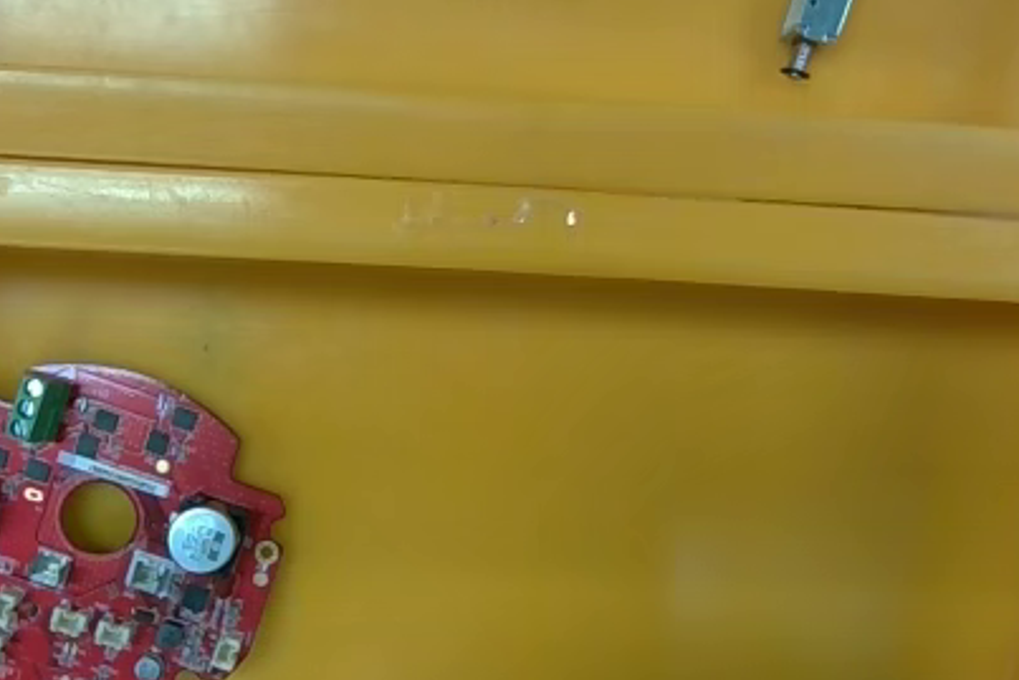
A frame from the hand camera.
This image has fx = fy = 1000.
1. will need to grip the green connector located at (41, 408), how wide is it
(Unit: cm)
1.2 cm
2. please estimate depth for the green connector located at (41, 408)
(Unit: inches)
9.4 in
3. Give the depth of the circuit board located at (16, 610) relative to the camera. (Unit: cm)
24.8 cm
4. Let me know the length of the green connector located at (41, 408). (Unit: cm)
1.7 cm
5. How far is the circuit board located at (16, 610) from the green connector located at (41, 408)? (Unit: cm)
5.2 cm
